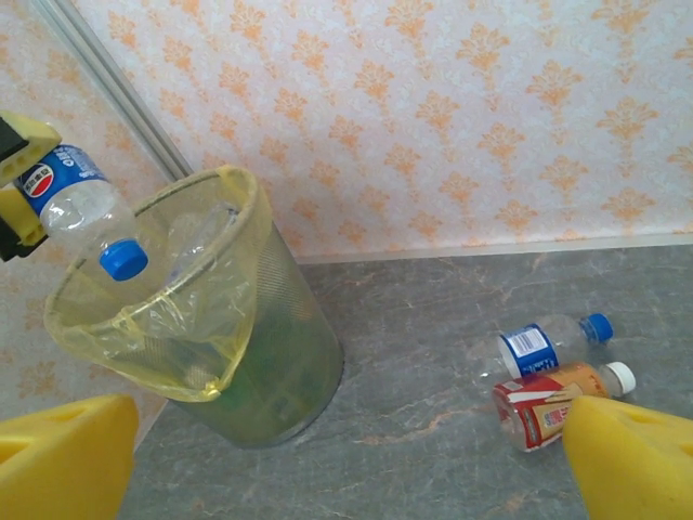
- To bring the blue-capped bottle at pixel <79, 207> to the bin at pixel <298, 337>, should the robot move it toward the left or the right side of the image?
1. left
2. right
- 2
- From the camera's point of view, does the bin at pixel <298, 337> need to move closer or farther to get to the blue-capped bottle at pixel <79, 207>?
1. farther
2. closer
- 2
- So in this frame, is the red-orange-labelled bottle at pixel <547, 404> off to the right or the left of the gripper?
1. left
2. right
- 2
